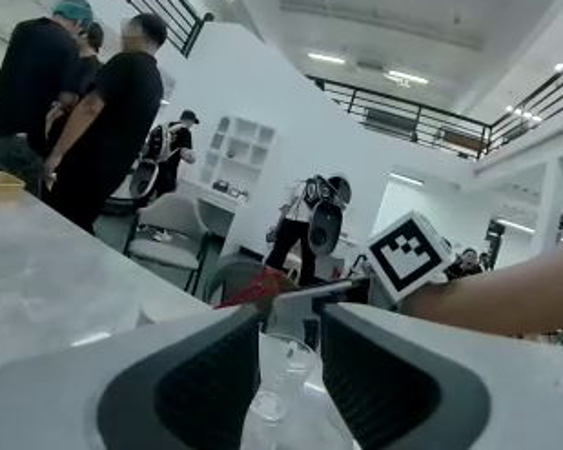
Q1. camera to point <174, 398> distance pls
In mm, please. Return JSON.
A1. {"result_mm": 68}

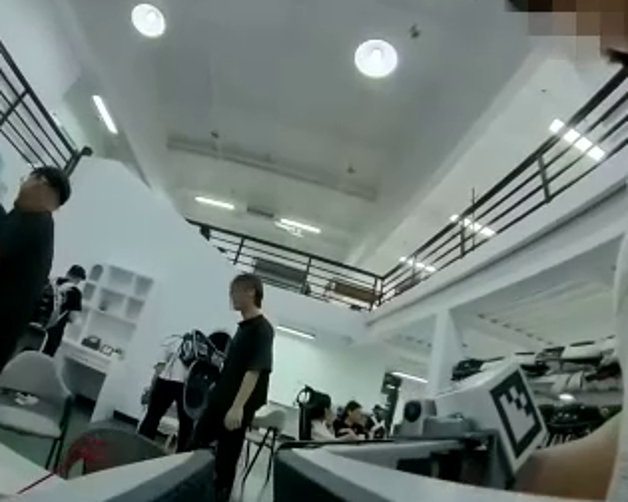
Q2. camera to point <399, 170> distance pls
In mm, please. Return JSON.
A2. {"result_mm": 5221}

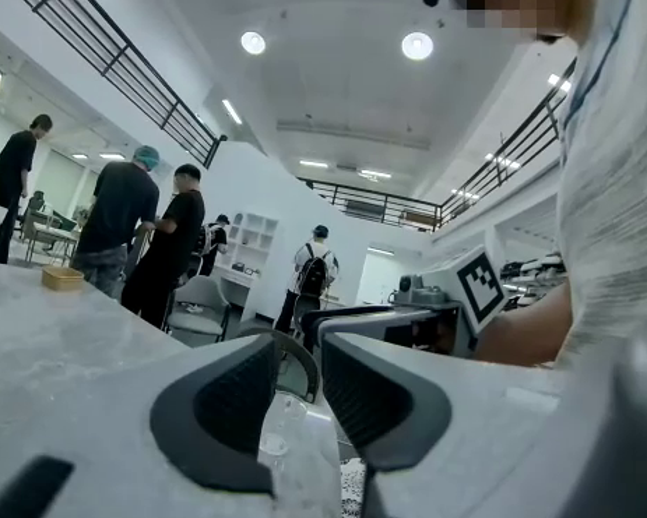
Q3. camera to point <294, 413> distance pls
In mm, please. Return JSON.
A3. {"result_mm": 397}

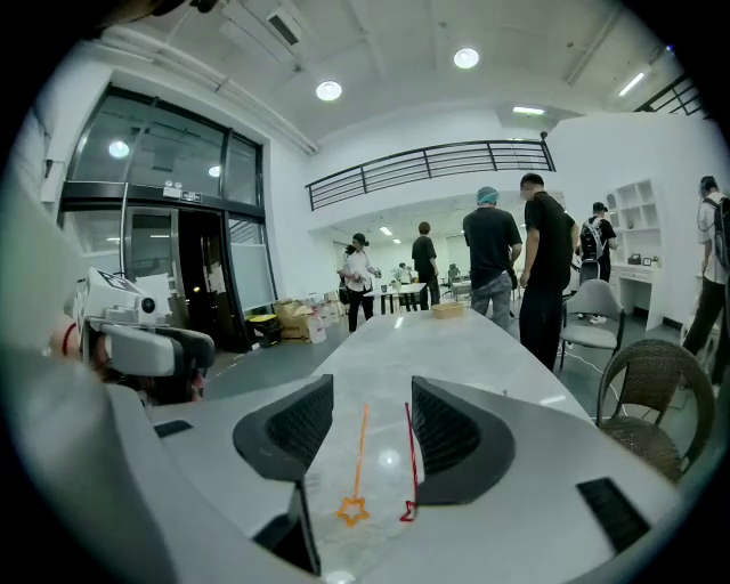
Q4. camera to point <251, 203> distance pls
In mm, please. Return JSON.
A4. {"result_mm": 2868}

